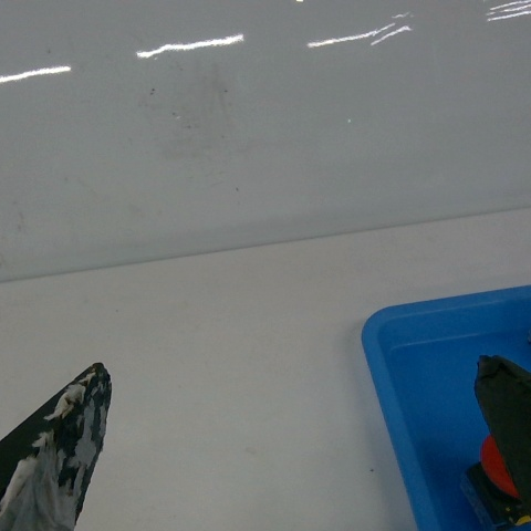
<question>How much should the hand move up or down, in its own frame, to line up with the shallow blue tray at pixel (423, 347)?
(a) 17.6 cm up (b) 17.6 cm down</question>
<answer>b</answer>
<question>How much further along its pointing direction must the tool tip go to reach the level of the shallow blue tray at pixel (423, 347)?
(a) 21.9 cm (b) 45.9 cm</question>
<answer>a</answer>
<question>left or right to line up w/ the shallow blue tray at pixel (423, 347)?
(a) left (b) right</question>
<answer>b</answer>
